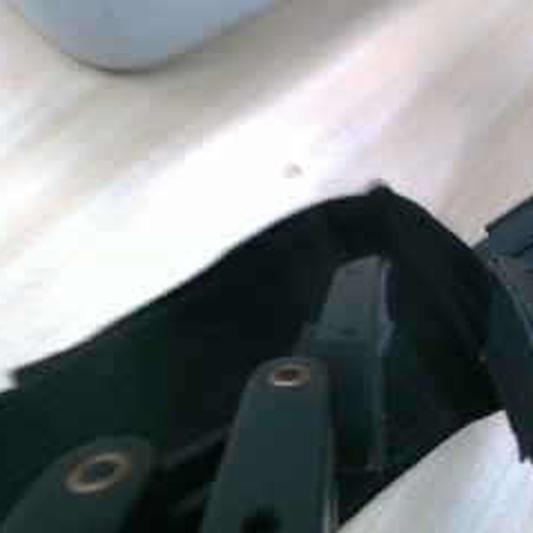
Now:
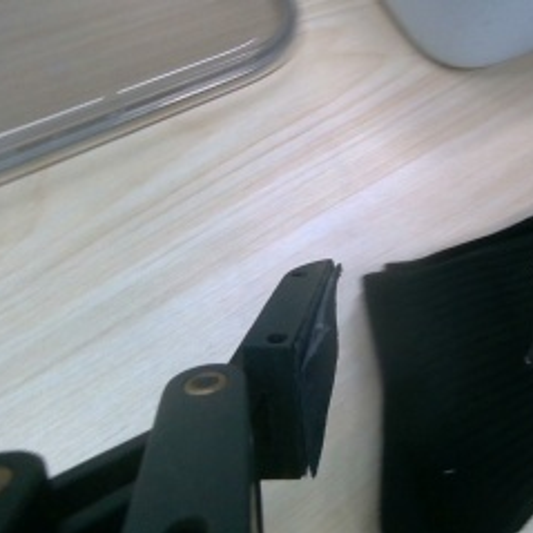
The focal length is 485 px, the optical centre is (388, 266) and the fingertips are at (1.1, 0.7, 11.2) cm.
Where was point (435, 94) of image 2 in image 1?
[108, 108]
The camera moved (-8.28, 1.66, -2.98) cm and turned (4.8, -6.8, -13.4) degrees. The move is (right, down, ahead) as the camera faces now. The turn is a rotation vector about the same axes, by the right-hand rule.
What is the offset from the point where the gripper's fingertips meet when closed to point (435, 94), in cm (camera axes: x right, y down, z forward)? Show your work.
Match in image 1: (108, 108)
Lens distortion: small
Corrected for the turn = (108, 108) rotated by (-4.8, 6.8, 13.4) degrees = (221, 110)
Disparity in x = 221 - 435 = -214 px
Pixels from centre = 221 - 388 = -167 px
Depth = (focal length × move right - pixels from centre × move ahead) / disparity = (485 × (-8.28) - (-167) × (-2.98)) / (-214) = (-4015.8 - 497.66) / (-214) = -4513.46 / (-214) = 21.1 cm
Right of the camera = (x - centre x) × depth / focal length = (435 - 388) × 21.1 / 485 = 2.0 cm
Down from the camera = (y - centre y) × depth / focal length = (94 - 266) × 21.1 / 485 = -7.5 cm
Offset = (right, down, depth) - fingertips = (2.0, -7.5, 21.1) - (1.1, 0.7, 11.2) = (0.9, -8.2, 9.9) cm
Is that point where the fingertips would close? no
